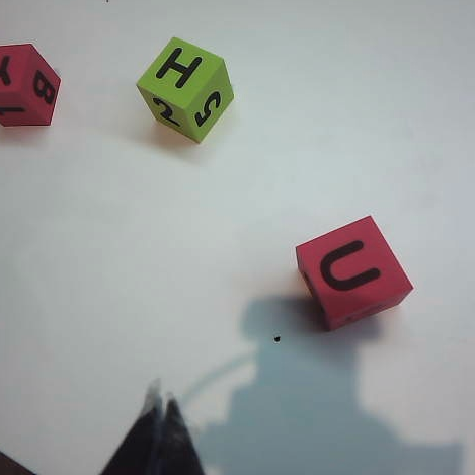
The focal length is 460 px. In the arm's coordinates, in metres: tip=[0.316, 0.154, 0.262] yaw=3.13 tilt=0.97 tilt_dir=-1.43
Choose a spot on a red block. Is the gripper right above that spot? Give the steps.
Red block: pixel (348, 266)
Spot straight below the gripper: (270, 423)
Gap right in the picture: about 0.055 m
Gap up in the picture: about 0.086 m
Picture right, in the arm's axes = (cos(yaw), sin(yaw)) = (cos(3.13), sin(3.13)) = (-1.000, 0.012)
Picture up, in the arm's axes = (-sin(yaw), cos(yaw)) = (-0.012, -1.000)
Move = gap right * picture right + gap up * picture up = 0.055 * (-1.000, 0.012) + 0.086 * (-0.012, -1.000) = (-0.056, -0.085) m
New position = tip + move = (0.316, 0.154) + (-0.056, -0.085) = (0.260, 0.069) m
Length of the move = sqrt((-0.056)^2 + (-0.085)^2) = 0.102 m
Lined up (within 0.02 m)? 0.102 >= 0.02, so no
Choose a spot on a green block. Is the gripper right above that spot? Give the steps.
Green block: pixel (184, 87)
Spot straight below the gripper: (270, 423)
Gap right in the picture: about -0.050 m
Gap up in the picture: about 0.230 m
Picture right, in the arm's axes = (cos(yaw), sin(yaw)) = (cos(3.13), sin(3.13)) = (-1.000, 0.012)
Picture up, in the arm's axes = (-sin(yaw), cos(yaw)) = (-0.012, -1.000)
Move = gap right * picture right + gap up * picture up = -0.050 * (-1.000, 0.012) + 0.230 * (-0.012, -1.000) = (0.047, -0.231) m
New position = tip + move = (0.316, 0.154) + (0.047, -0.231) = (0.363, -0.077) m
Length of the move = sqrt(0.047^2 + (-0.231)^2) = 0.236 m
Lined up (within 0.02 m)? 0.236 >= 0.02, so no
